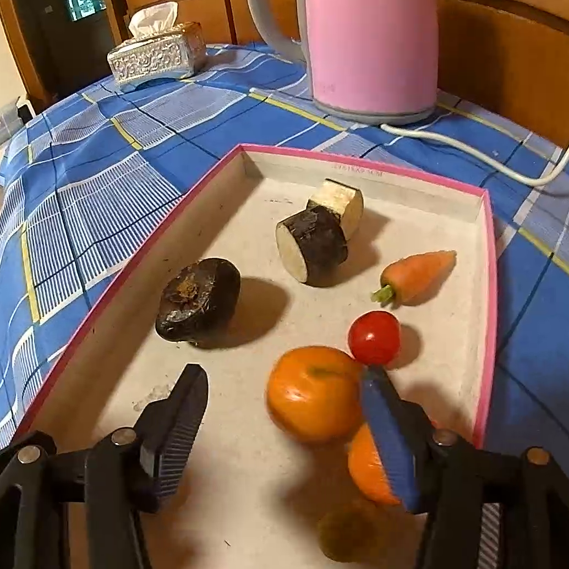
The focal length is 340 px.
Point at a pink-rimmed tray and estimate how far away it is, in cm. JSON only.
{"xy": [486, 293], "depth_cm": 14.7}
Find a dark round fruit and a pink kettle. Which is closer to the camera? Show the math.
Dark round fruit: pixel (197, 301), depth: about 15.5 cm
Pink kettle: pixel (368, 6), depth: about 22.0 cm
Comparison: 15.5 < 22.0
Closer to the camera: dark round fruit
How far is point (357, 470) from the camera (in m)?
0.108
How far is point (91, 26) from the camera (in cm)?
262.7
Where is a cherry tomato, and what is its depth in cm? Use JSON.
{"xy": [375, 338], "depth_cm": 14.4}
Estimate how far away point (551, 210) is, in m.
0.219
